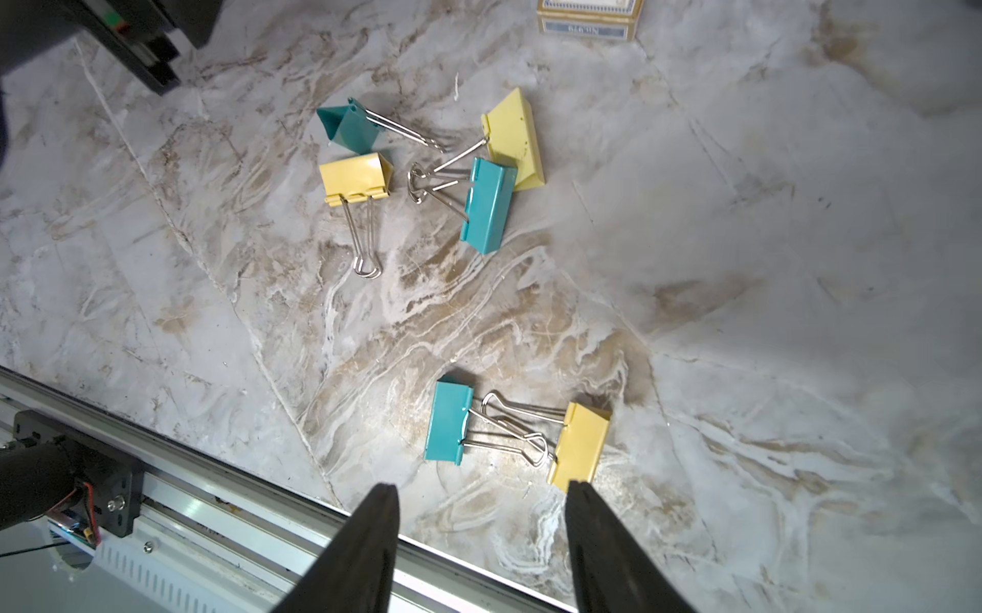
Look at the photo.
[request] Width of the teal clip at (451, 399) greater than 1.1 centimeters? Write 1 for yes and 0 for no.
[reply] 1
